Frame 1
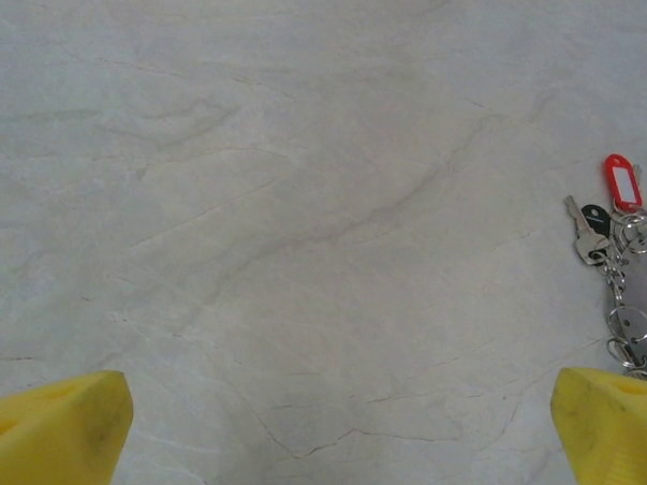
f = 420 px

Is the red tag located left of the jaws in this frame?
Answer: No
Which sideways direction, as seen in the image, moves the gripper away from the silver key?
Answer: Left
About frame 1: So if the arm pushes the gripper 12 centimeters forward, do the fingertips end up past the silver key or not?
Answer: No
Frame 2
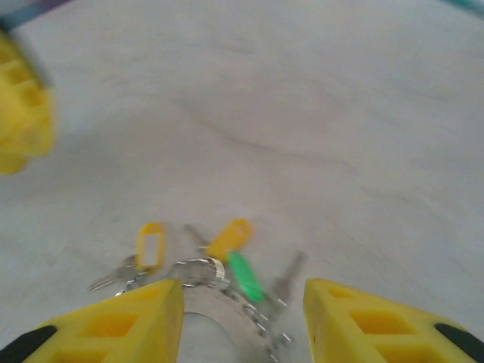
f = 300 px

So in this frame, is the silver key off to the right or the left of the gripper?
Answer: Left
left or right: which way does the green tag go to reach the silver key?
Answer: Left
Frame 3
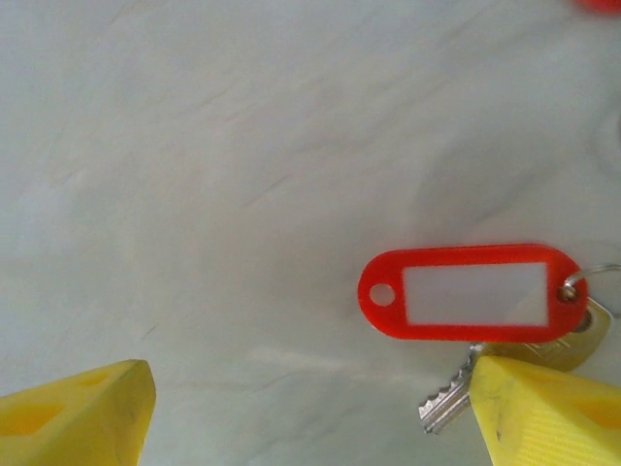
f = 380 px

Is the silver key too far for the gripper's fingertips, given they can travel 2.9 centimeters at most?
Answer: Yes
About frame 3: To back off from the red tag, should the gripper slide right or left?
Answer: Left
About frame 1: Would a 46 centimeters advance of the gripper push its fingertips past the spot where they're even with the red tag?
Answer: Yes
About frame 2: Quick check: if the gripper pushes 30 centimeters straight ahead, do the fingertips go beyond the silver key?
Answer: Yes
